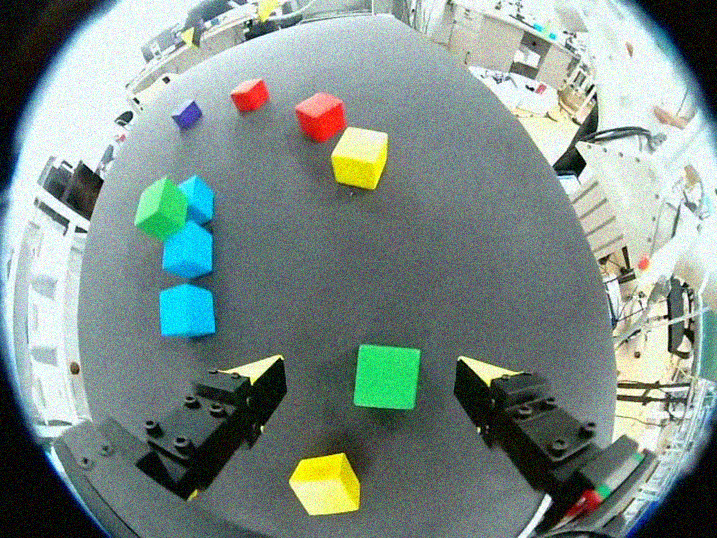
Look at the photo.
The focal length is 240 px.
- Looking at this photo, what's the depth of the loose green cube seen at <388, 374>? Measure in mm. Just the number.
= 104
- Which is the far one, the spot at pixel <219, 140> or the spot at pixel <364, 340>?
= spot at pixel <219, 140>
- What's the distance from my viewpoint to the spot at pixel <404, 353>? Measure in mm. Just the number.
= 106
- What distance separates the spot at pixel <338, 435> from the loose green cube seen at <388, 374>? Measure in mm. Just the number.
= 61
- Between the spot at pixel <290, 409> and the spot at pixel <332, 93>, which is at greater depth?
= spot at pixel <332, 93>
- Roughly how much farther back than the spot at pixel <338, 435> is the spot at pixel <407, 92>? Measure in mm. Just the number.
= 81
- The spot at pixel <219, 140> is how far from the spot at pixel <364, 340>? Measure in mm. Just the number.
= 250
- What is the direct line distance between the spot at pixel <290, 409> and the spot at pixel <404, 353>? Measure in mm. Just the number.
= 83
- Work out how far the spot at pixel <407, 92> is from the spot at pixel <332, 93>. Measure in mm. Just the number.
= 82
